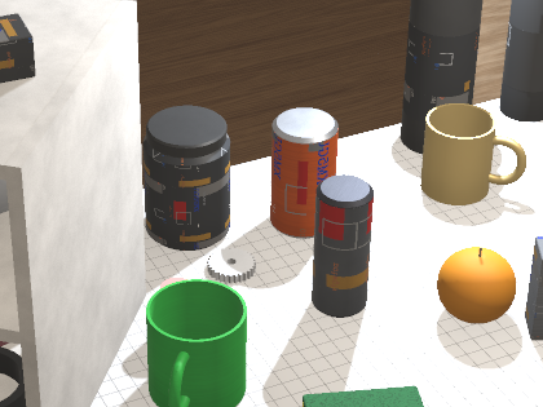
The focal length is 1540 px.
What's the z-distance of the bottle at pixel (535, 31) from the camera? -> 1.7 meters
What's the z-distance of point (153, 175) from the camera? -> 1.5 meters
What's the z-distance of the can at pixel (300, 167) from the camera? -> 1.5 meters
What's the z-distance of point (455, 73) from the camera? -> 1.7 meters
